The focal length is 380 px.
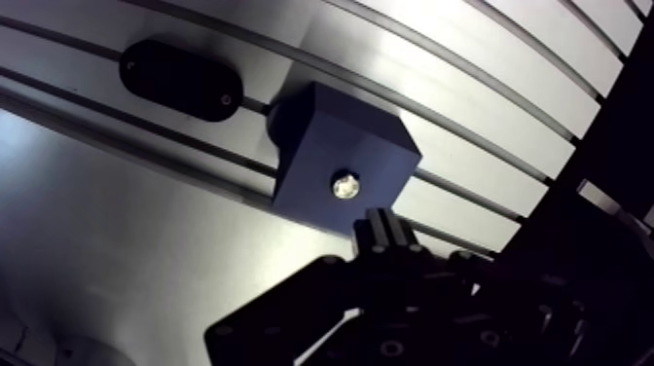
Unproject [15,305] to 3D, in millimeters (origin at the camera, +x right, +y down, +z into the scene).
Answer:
(-452, 180, 412)

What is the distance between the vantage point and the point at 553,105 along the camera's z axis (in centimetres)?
28.1

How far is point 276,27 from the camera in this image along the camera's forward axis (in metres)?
0.254

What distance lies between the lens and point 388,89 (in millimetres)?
285

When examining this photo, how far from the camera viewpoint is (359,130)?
224 millimetres

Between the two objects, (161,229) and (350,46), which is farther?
(161,229)

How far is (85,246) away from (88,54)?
8.08 inches

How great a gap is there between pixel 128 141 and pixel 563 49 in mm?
390

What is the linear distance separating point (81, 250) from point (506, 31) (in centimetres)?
46.4

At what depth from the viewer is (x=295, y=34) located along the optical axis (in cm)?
25.7

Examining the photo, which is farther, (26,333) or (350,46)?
(26,333)

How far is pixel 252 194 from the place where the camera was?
1.075 feet

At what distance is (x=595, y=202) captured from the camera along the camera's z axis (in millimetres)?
1520

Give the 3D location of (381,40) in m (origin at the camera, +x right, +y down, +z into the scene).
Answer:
(0.051, -0.109, 0.259)

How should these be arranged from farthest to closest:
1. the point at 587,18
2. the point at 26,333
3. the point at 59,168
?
the point at 26,333
the point at 59,168
the point at 587,18

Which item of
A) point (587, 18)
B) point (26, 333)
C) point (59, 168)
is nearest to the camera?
point (587, 18)

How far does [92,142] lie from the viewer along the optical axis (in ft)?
0.949

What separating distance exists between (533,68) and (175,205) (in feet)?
1.102

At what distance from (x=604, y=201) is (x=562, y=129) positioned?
1.783 m

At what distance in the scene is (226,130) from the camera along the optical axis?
296 millimetres

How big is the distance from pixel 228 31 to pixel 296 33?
0.174 ft

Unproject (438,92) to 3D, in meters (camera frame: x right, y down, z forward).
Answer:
(0.100, -0.075, 0.280)

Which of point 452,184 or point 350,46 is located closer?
point 350,46
